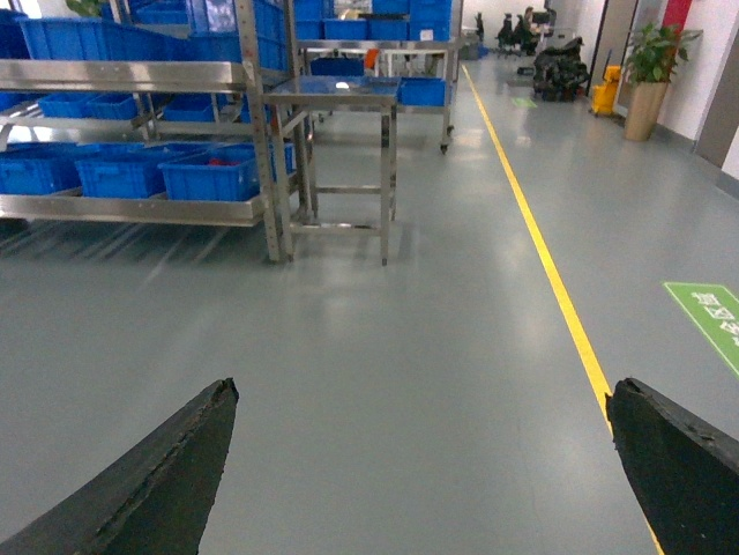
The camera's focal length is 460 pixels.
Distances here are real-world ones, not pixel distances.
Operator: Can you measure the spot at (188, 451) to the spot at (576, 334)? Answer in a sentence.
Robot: They're about 1.90 m apart.
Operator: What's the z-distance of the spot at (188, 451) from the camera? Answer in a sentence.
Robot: The spot at (188, 451) sits about 0.08 m away.
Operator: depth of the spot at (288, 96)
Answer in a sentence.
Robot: The camera is 1.86 m from the spot at (288, 96).
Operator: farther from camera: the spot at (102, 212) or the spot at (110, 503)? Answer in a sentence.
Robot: The spot at (102, 212) is further.
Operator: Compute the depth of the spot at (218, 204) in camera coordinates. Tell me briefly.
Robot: 1.99 m, roughly.
